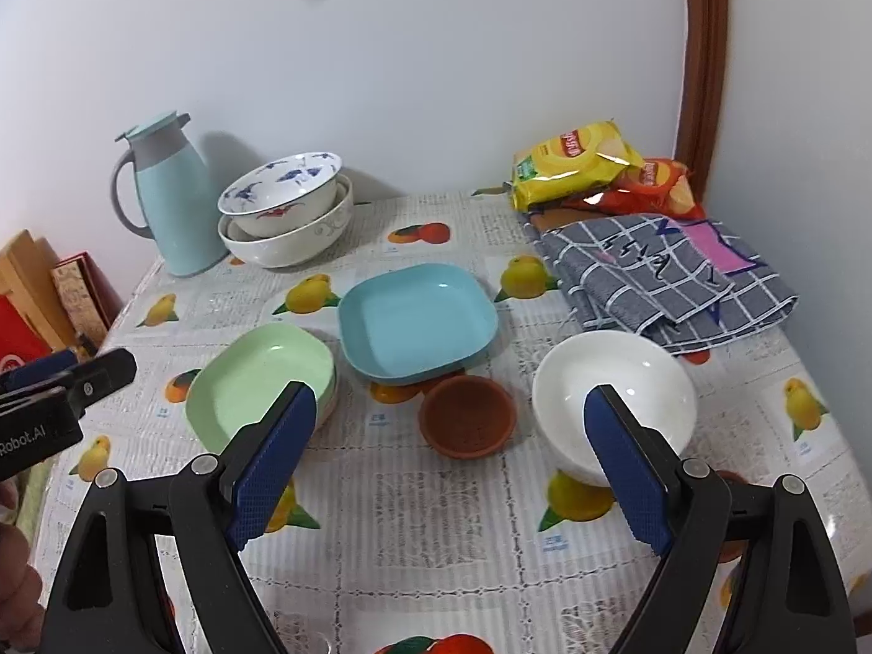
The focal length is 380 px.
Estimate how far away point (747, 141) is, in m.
0.443
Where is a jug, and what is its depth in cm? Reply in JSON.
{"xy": [173, 200], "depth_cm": 41.9}
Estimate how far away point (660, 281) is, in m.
0.356
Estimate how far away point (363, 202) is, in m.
0.599
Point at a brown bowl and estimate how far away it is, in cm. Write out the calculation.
Pixel: (467, 417)
Edges: (418, 417), (516, 417)
Size in the image = 516 - 418 = 98 px
Real size ≈ 7.3 cm
Distance from the camera = focal length * real size / size in the image = 380 * 7.3 / 98 = 28.3 cm
